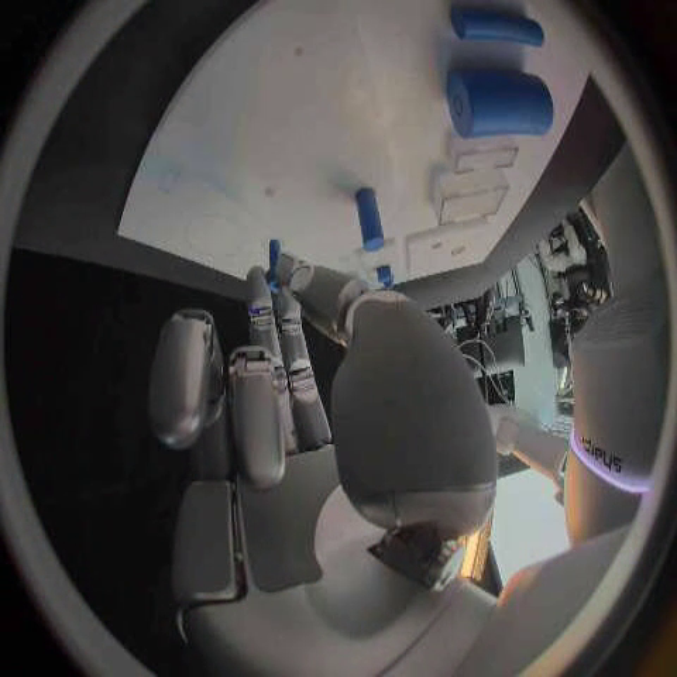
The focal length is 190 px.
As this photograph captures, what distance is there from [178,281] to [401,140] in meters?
0.290

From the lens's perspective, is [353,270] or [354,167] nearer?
[354,167]

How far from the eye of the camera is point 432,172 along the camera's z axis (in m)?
0.122

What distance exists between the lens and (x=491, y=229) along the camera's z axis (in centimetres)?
19.3

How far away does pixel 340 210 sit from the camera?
161 mm

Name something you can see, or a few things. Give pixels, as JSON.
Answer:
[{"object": "thin blue pin", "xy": [275, 258]}]

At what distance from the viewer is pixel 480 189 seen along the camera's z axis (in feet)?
0.377

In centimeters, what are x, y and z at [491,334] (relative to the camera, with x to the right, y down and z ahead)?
(128.3, -2.5, 123.9)

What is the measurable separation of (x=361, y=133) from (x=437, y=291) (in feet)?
1.503

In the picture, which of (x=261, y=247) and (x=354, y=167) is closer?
(x=354, y=167)

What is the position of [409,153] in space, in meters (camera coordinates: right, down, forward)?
(0.055, -0.108, 0.107)

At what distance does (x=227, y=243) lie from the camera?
17.2 cm

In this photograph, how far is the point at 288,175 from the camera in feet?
0.385

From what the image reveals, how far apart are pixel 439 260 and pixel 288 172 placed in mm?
259

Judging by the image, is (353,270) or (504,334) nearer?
(353,270)

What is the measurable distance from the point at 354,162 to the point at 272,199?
6.8 cm

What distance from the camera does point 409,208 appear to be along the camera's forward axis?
16.3 cm

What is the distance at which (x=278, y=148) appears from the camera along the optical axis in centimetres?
9.6
